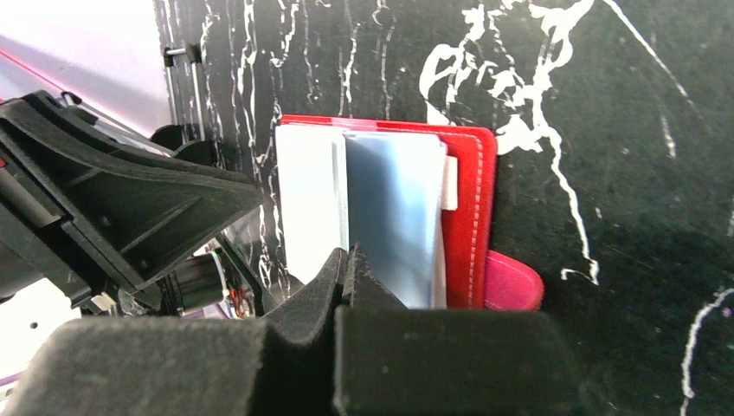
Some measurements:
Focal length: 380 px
Less than 0.3 m from the camera: is that where the surface at (475, 289) is?
=> Yes.
Let me know the depth of the surface at (34, 267). Answer in a sentence.
=> As far as I can tell, the surface at (34, 267) is 0.165 m from the camera.
please estimate depth for the surface at (312, 225)
Answer in a sentence.
=> The z-distance from the camera to the surface at (312, 225) is 0.204 m.
Pick the farther one: the surface at (190, 35) or the surface at (278, 39). Answer in a sentence.
=> In terms of distance to the camera, between the surface at (190, 35) and the surface at (278, 39) the larger belongs to the surface at (190, 35).
